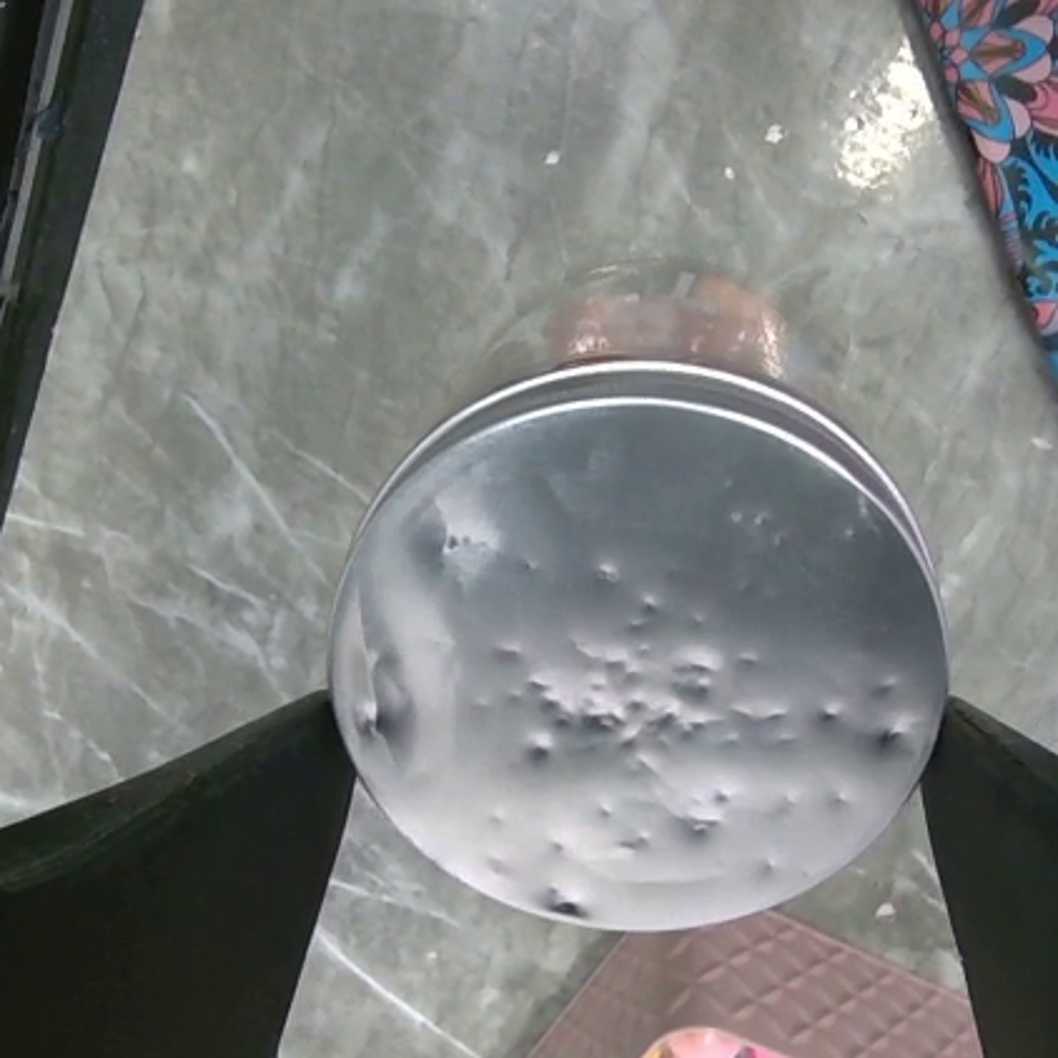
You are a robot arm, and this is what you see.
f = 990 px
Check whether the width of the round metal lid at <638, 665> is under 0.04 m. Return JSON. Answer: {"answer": false}
